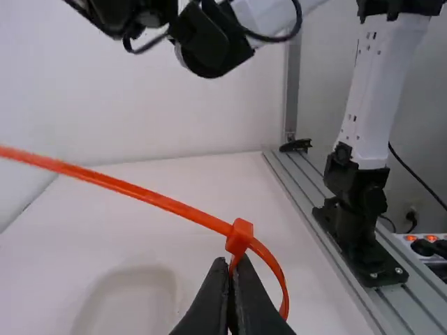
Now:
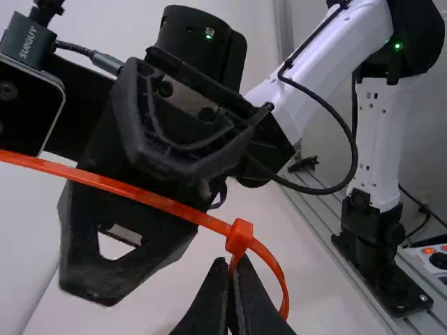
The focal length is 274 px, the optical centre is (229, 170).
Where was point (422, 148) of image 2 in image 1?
[419, 151]
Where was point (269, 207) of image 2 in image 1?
[254, 181]
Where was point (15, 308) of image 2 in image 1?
out of view
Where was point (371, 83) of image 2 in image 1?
[372, 21]
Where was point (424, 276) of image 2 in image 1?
[403, 253]
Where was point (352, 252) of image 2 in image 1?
[331, 224]
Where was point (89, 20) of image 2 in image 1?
out of view
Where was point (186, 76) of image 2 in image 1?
moved
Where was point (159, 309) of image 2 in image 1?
[119, 257]
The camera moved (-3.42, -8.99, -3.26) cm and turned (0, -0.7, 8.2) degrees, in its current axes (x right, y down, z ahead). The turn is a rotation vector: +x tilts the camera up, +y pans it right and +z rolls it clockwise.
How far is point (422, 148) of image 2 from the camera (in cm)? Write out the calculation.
In image 1: (419, 151)
Lens distortion: small
Without the rotation = (419, 151) rotated by (0, 0.7, -8.2) degrees = (419, 123)
Parallax in y = 123 - 148 = -25 px
Pixels from centre = 123 - 170 = -47 px
Depth = (focal length * move down - pixels from centre * move ahead) / parallax = (274 * (-8.99) - (-47) * (-3.26)) / (-25) = (-2463.26 - 153.22) / (-25) = -2616.48 / (-25) = 104.7 cm
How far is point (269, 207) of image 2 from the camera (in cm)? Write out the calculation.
In image 1: (254, 181)
Lens distortion: small
Without the rotation = (254, 181) rotated by (0, 0.7, -8.2) degrees = (259, 177)
Parallax in y = 177 - 207 = -30 px
Pixels from centre = 177 - 170 = 7 px
Depth = (focal length * move down - pixels from centre * move ahead) / parallax = (274 * (-8.99) - 7 * (-3.26)) / (-30) = (-2463.26 - (-22.82)) / (-30) = -2440.44 / (-30) = 81.3 cm
